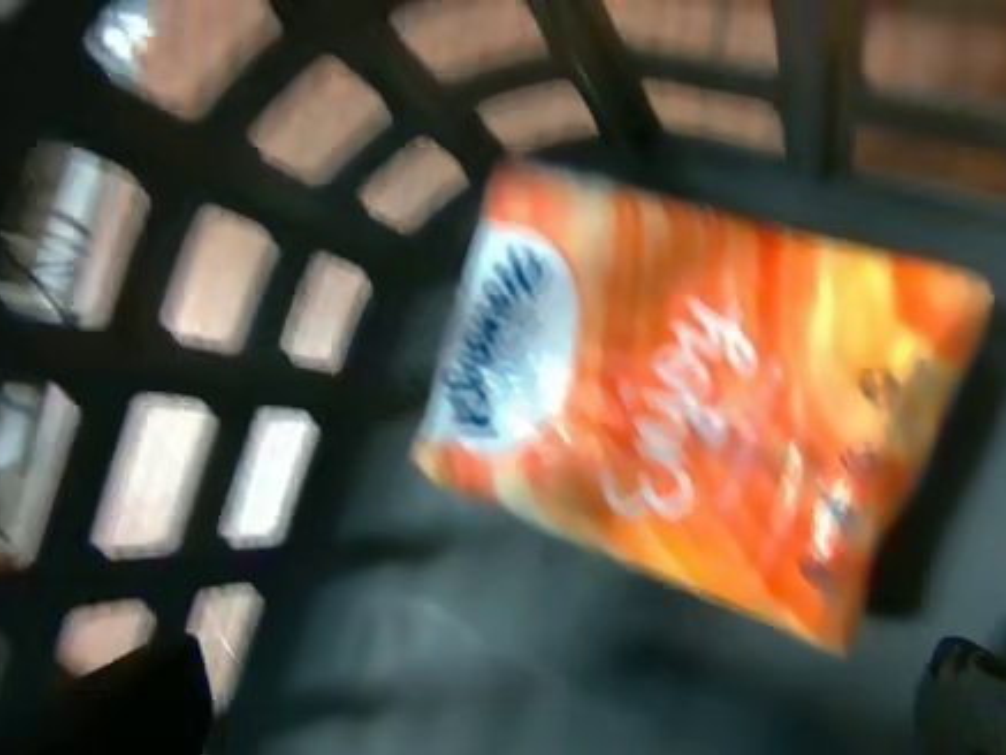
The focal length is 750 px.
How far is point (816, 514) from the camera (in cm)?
9.9
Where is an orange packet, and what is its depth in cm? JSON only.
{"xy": [703, 360], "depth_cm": 10.4}
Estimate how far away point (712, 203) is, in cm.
13.1
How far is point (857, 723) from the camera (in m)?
0.121
